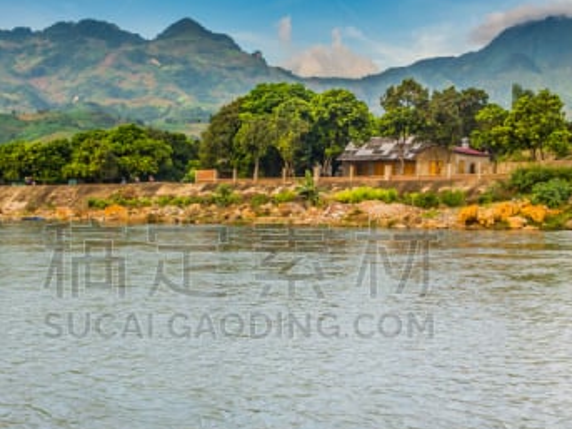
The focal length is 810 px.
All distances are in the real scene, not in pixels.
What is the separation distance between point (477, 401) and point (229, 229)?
195 feet

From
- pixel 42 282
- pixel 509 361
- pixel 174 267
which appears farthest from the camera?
pixel 174 267

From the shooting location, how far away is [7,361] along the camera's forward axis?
14.9 m

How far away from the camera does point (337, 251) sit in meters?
47.0

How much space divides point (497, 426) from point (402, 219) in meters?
64.7

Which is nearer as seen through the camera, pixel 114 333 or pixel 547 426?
pixel 547 426

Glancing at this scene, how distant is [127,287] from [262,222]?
51981 millimetres

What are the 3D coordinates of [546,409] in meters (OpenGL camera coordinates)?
(3.82, -2.88, -11.97)

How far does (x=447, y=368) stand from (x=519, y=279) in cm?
1696

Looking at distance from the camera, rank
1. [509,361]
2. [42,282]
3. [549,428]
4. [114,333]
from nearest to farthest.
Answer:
[549,428], [509,361], [114,333], [42,282]

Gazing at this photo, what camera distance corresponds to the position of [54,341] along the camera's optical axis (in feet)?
56.5

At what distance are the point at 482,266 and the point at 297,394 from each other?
25.5 meters

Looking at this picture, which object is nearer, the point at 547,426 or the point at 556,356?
the point at 547,426

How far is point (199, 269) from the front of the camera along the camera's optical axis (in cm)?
3544

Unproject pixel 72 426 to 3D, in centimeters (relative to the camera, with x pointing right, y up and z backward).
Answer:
(-290, -288, -1069)

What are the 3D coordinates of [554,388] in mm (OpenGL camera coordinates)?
(4404, -2867, -13431)

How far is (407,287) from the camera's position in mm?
28841

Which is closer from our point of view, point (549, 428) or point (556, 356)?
point (549, 428)

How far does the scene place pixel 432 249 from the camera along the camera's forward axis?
4764 centimetres

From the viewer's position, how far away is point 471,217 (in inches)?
2712

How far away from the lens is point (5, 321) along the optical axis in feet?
65.3

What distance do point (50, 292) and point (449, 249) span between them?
90.5ft

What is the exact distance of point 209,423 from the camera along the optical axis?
36.2 feet
